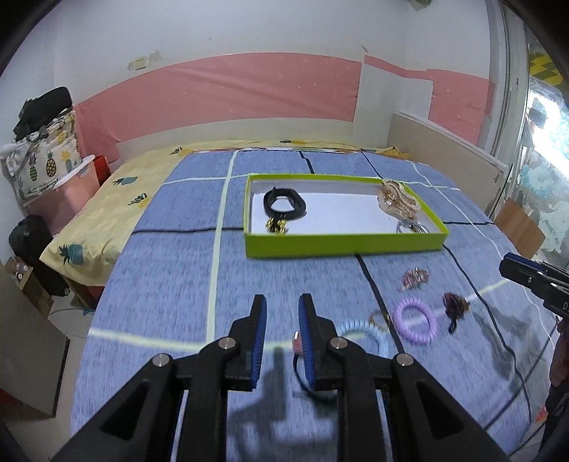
I'd like to know the distance between the point at (335,338) and the point at (464,267).
A: 95 cm
B: 29 cm
C: 53 cm
D: 16 cm
B
For the point at (385,78) and the point at (338,266), whose distance to the camera is larger?
A: the point at (385,78)
B: the point at (338,266)
A
Identify the one closer to the camera: the point at (193,101) or the point at (464,267).
A: the point at (193,101)
B: the point at (464,267)
B
The point at (335,338) — depth?
A: 4 cm
B: 8 cm
B
Let me know the depth of the point at (255,149).
A: 72 cm
B: 35 cm
C: 102 cm
D: 50 cm
D
How far from the camera would you say the point at (261,409) is?
A: 6 cm
B: 3 cm
C: 12 cm
D: 25 cm
C
